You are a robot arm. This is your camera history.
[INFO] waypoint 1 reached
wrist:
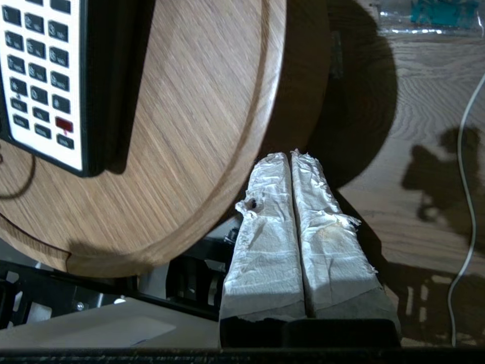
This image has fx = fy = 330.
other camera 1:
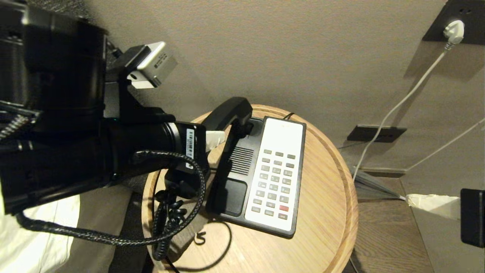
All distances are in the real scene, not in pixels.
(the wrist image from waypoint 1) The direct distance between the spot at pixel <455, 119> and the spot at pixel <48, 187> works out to 71.4 cm.
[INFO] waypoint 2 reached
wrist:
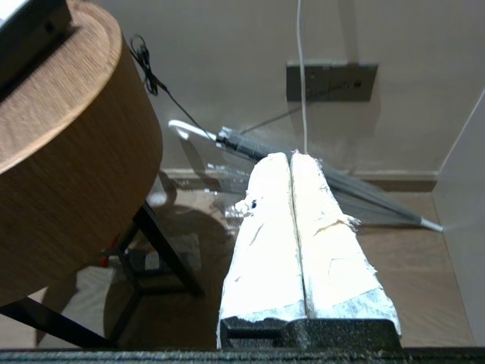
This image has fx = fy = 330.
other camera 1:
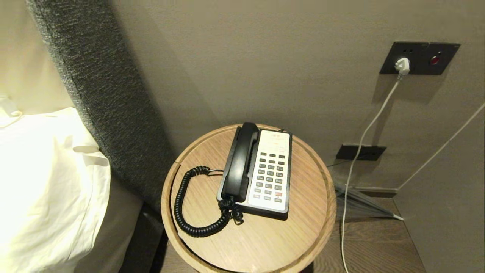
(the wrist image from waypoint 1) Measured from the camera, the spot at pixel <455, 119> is 64.3 cm away.
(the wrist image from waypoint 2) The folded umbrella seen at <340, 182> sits 74.9 cm from the camera.
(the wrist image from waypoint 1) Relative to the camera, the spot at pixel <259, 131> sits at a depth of 20.4 cm.
